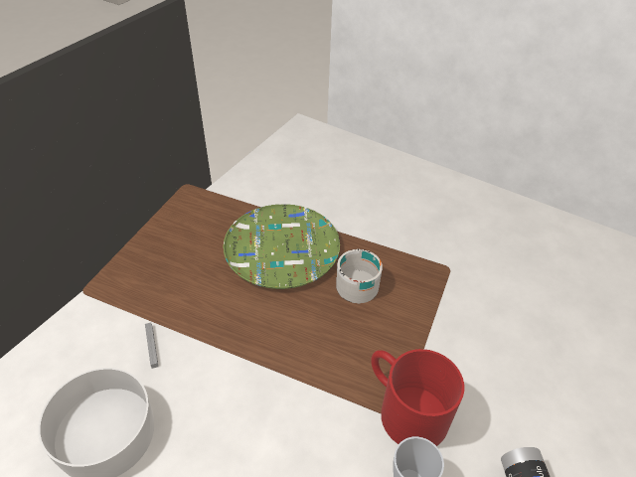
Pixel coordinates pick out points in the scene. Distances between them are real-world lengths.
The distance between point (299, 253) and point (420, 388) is 29 cm.
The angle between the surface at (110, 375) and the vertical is 2°.
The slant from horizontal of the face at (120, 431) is 0°.
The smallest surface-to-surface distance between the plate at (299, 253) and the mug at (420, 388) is 17 cm.
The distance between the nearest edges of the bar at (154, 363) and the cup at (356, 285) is 28 cm.
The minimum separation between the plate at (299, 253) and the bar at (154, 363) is 14 cm.
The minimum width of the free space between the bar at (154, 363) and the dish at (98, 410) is 4 cm.
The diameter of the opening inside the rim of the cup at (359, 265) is 6 cm.
